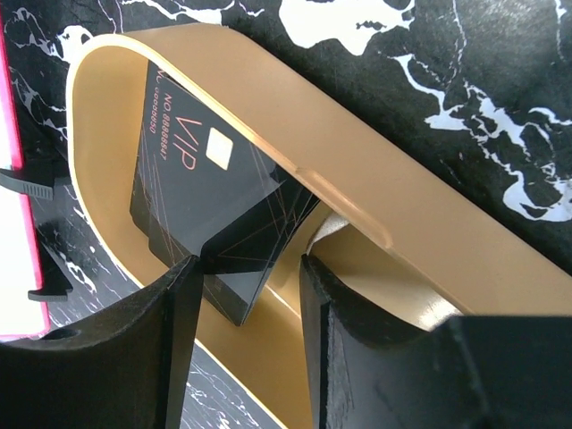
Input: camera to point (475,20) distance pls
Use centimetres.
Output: ~9.1 cm
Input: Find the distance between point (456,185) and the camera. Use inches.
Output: ~4.4 in
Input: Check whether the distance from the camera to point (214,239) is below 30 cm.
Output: yes
